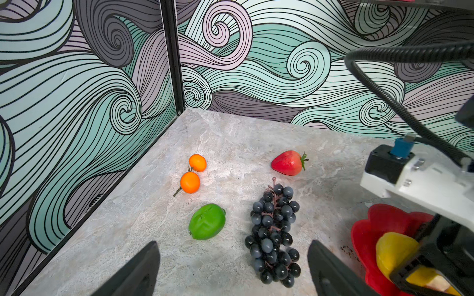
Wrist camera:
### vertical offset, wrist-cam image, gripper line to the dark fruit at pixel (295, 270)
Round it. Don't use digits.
down: eighteen centimetres

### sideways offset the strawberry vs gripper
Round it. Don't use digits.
right: thirteen centimetres

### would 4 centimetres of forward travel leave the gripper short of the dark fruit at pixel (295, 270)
yes

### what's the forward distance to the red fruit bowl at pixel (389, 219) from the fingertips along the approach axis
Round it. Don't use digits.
fifteen centimetres

